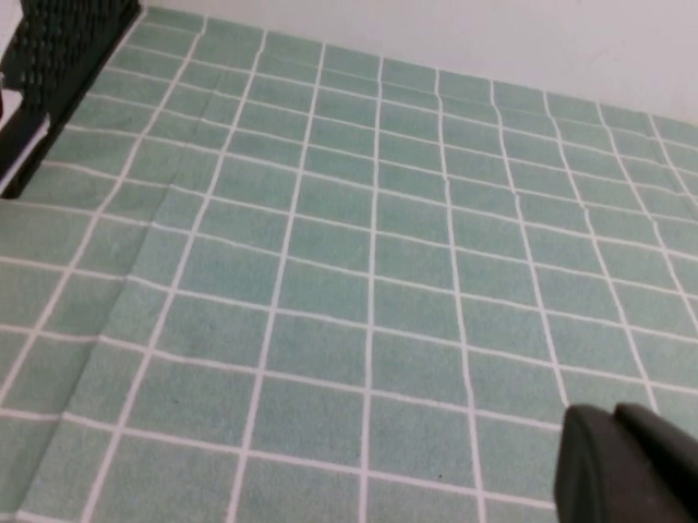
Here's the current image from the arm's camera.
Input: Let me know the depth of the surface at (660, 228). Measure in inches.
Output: 16.9 inches
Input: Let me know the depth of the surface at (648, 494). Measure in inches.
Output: 3.2 inches
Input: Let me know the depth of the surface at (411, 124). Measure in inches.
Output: 17.9 inches
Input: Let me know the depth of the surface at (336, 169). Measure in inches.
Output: 15.7 inches
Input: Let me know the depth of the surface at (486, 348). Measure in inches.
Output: 12.6 inches
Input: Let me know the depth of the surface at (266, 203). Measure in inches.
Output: 14.2 inches
